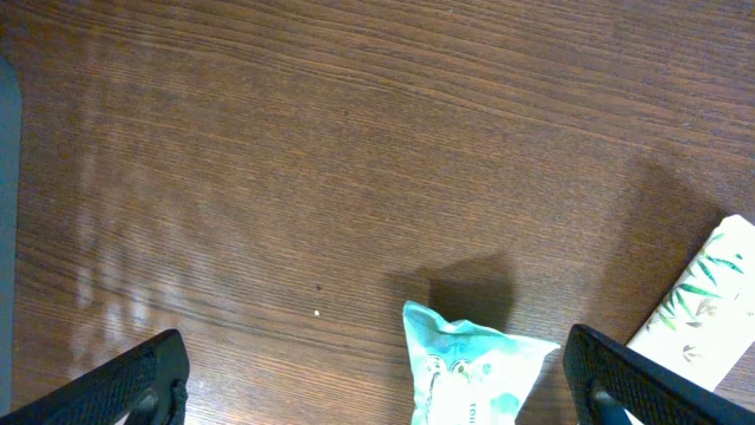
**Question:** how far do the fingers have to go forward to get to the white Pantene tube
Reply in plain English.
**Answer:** The forward offset of the white Pantene tube from the gripper's fingertips along the gripper's axis is 6.8 cm.

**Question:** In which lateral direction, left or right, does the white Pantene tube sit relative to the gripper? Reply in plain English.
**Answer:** Relative to the end effector, the white Pantene tube falls on the right.

